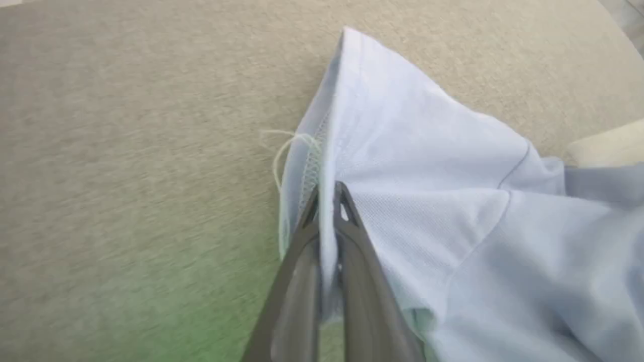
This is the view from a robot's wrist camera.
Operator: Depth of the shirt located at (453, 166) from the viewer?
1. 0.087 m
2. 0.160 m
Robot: 2
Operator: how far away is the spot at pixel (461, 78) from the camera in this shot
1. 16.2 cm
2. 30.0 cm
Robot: 1
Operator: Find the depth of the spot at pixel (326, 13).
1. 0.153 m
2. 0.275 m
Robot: 1
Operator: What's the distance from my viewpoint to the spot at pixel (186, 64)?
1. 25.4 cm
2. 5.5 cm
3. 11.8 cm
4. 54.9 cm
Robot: 3
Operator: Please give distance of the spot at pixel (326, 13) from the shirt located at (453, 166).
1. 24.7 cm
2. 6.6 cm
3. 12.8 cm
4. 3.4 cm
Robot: 3
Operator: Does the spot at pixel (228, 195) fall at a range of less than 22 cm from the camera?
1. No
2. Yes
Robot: 2
